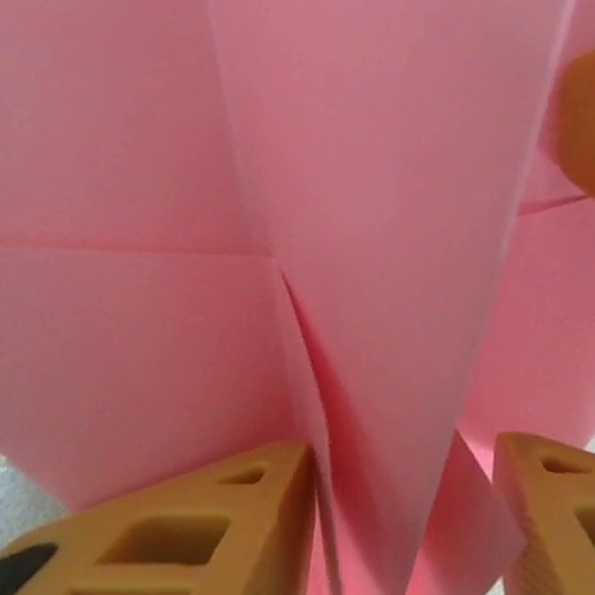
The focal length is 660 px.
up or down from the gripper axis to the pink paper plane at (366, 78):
up
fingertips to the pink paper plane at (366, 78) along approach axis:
0.5 inches
